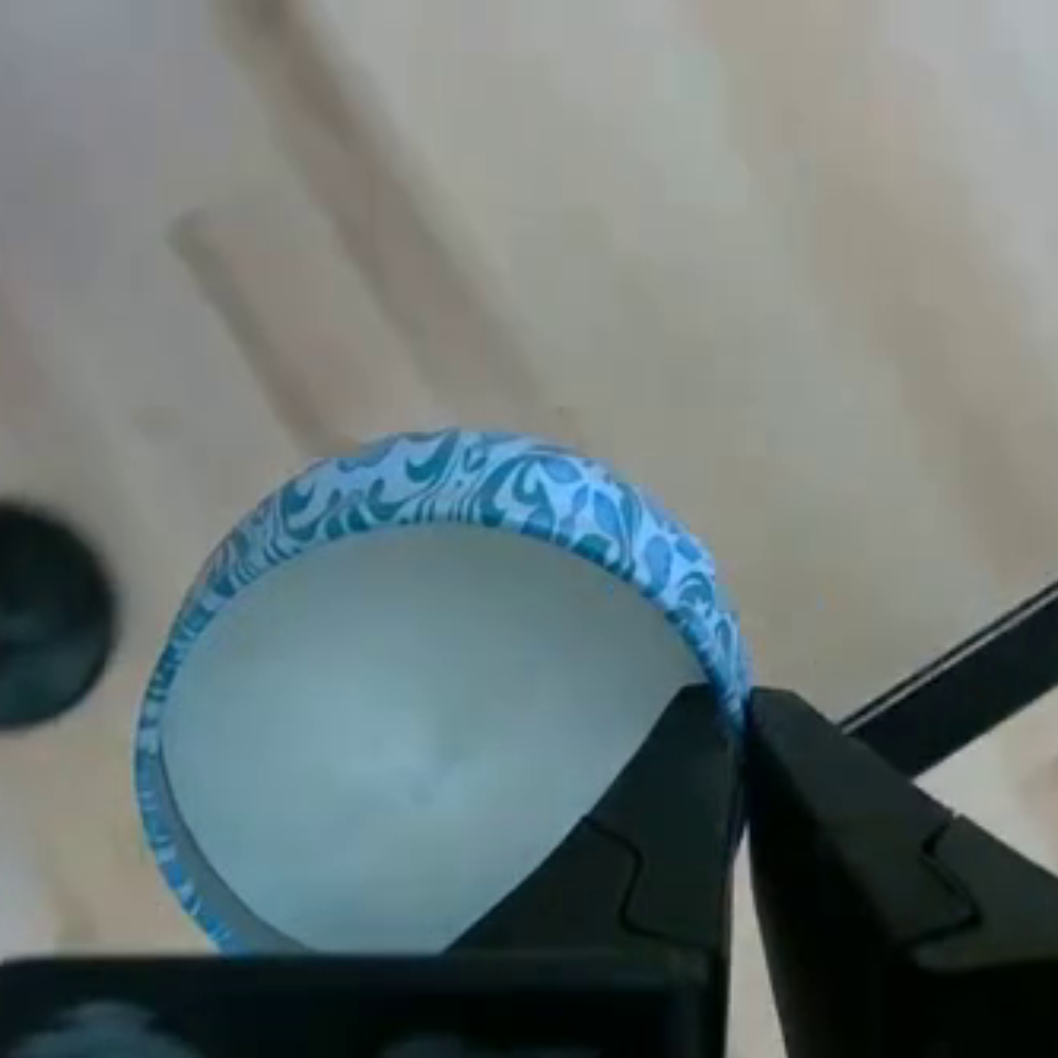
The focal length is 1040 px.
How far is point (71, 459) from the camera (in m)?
0.31
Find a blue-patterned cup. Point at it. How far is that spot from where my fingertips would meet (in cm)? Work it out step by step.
Where the fingertips would meet: at (759, 748), depth ≈ 10.9 cm
Blue-patterned cup: at (455, 617), depth ≈ 11.4 cm
Forward = object depth - fingertip depth = 11.4 - 10.9 = 0.5 cm
Right of the fingertips ≈ -3.3 cm
Down from the fingertips ≈ -1.3 cm
Distance = sqrt(forward^2 + right^2 + down^2) = sqrt(0.5^2 + (-3.3)^2 + (-1.3)^2) = 3.6 cm
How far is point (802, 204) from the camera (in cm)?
31.9
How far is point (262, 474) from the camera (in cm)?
31.1
